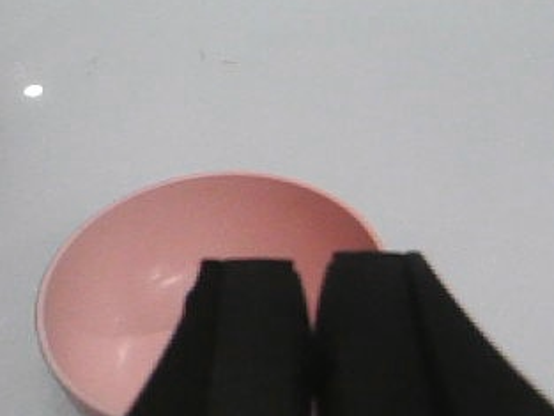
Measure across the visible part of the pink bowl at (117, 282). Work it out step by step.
Actual size ≈ 13.4 cm
Edge pixels: (43, 351), (327, 195)
Size in the image = √((327 − 43)² + (351 − 195)²) = 324 px
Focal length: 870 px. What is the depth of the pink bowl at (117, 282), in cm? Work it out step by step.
Distance from the camera = focal length × actual size / size in the image = 870 × 13.4 / 324 = 36.0 cm
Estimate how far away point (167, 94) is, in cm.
55.5
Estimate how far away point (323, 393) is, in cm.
9.2
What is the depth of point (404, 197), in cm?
46.6
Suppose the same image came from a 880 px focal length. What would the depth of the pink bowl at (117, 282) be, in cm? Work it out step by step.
Distance from the camera = focal length × actual size / size in the image = 880 × 13.4 / 324 = 36.4 cm
